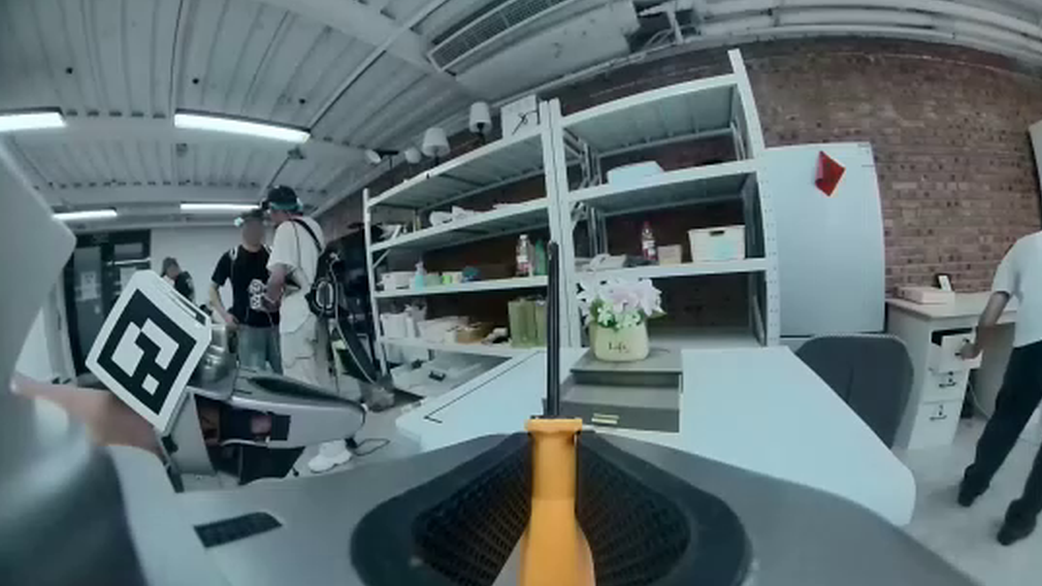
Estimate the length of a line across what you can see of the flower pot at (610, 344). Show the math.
True span ≈ 12.7 cm
Opposite edges: (590, 344), (646, 341)
Span in pixels = √((646 - 590)² + (344 - 341)²) = 56 px
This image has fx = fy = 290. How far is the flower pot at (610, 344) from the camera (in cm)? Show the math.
Depth = focal length · true span / span in pixels = 290 · 12.7 / 56 = 65.8 cm
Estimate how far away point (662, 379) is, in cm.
55.8
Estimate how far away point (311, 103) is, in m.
1.993
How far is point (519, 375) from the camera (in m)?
0.763
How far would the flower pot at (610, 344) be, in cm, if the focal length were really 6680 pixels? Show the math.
Depth = focal length · true span / span in pixels = 6680 · 12.7 / 56 = 1514.9 cm
